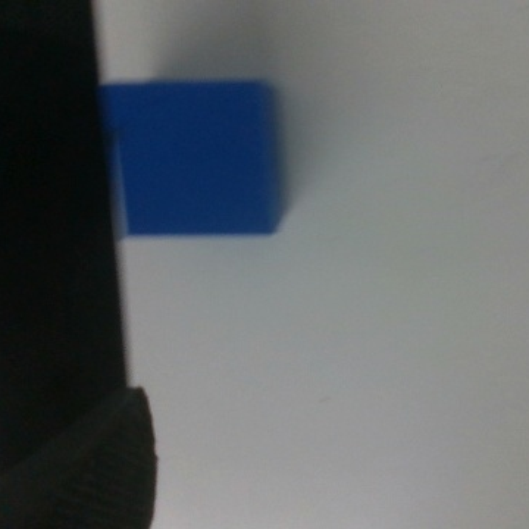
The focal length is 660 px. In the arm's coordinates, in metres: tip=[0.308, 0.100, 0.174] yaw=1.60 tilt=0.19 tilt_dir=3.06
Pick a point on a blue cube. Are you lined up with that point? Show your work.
Blue cube: pixel (194, 156)
Going straight down, the gripper lands at: (341, 274)
Offset right in the picture ≈ -0.045 m
Offset up in the picture ≈ 0.050 m
Picture right, in the arm's axes = (cos(yaw), sin(yaw)) = (cos(1.60), sin(1.60)) = (-0.029, 1.000)
Picture up, in the arm's axes = (-sin(yaw), cos(yaw)) = (-1.000, -0.029)
Move = offset right × picture right + offset up × picture up = -0.045 × (-0.029, 1.000) + 0.050 × (-1.000, -0.029) = (-0.049, -0.046) m
Goal = tip + move = (0.308, 0.100) + (-0.049, -0.046) = (0.259, 0.054) m
Length of the move = √((-0.049)² + (-0.046)²) = 0.067 m
Lined up (within 0.02 m)? 0.067 ≥ 0.02, so no
